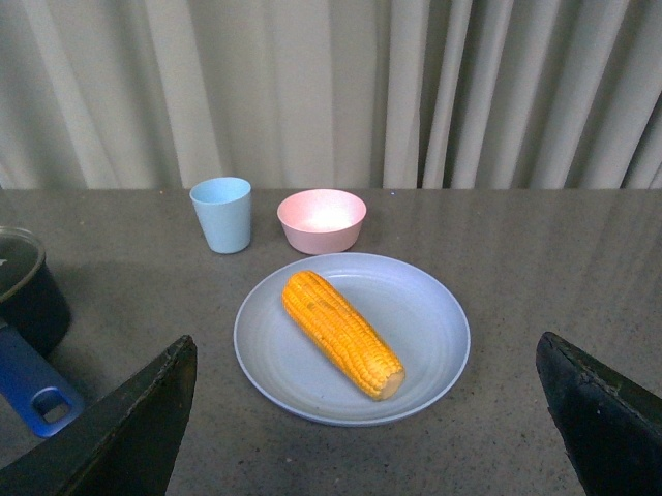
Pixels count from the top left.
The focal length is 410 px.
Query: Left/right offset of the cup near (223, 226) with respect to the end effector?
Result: About 0.145 m left, I think.
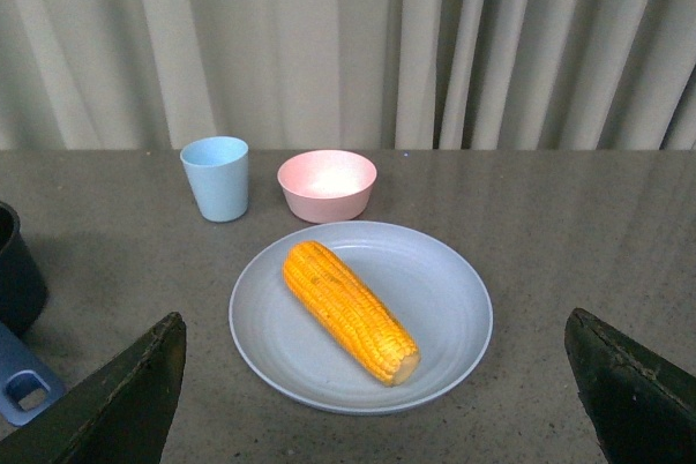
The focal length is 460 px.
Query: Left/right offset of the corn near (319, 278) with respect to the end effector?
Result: About 0.023 m left, I think.
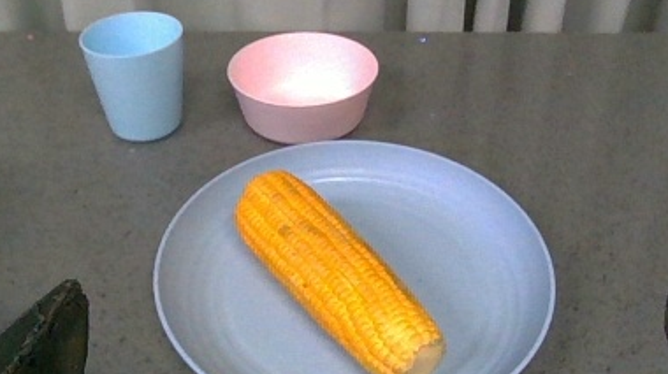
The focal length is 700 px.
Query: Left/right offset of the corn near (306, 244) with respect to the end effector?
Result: About 0.014 m left, I think.
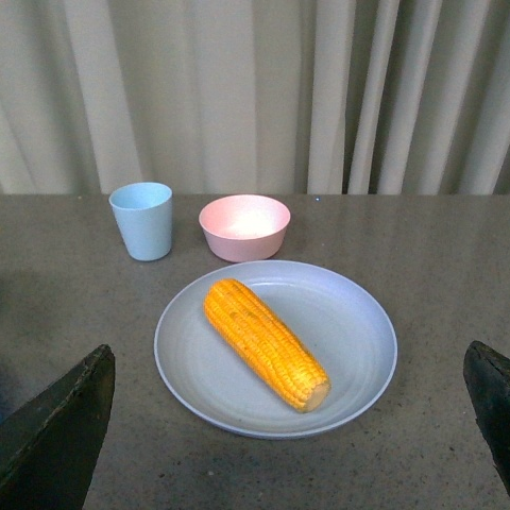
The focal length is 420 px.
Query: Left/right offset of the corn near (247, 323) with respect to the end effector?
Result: About 0.014 m left, I think.
